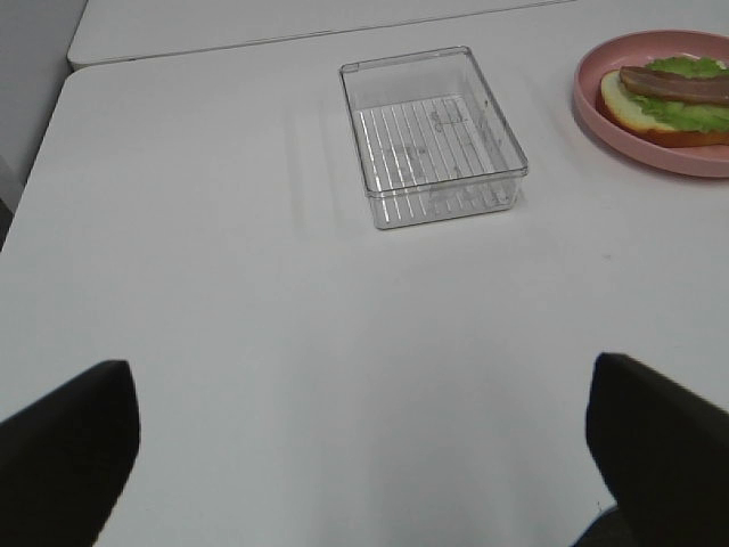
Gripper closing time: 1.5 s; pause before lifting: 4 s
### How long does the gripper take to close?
1.5 s

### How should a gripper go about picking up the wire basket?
Grip it gently by one of its top rim wires and lift it straight up so that it stays level.

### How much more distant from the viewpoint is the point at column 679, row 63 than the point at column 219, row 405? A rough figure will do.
approximately 16 cm

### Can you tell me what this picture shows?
It shows a white table with an empty silver wire basket and a pink plate holding an open sandwich of bread, lettuce and a bacon-like strip, with dark gripper fingers at the lower corners.

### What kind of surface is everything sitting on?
Everything is sitting on a smooth, plain white tabletop.

